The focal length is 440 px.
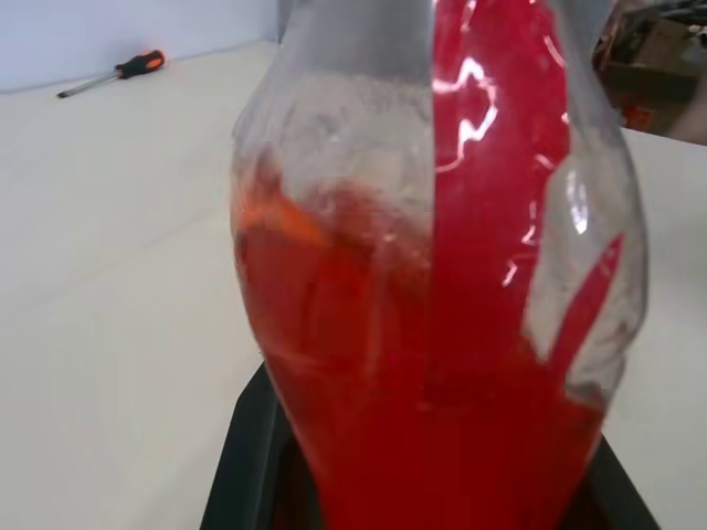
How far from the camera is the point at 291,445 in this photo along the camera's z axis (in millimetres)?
63

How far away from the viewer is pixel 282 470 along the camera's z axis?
62mm
